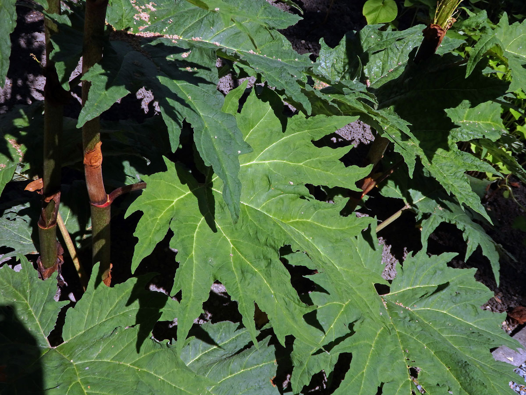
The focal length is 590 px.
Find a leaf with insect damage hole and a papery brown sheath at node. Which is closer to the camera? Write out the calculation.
Leaf with insect damage hole: pixel (257, 221), depth ~ 75.6 cm
Papery brown sheath at node: pixel (53, 268), depth ~ 84.6 cm
Compare the depths: 75.6 < 84.6
Answer: leaf with insect damage hole
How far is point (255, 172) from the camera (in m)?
0.792
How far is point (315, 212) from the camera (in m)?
0.764
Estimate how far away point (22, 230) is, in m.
0.928
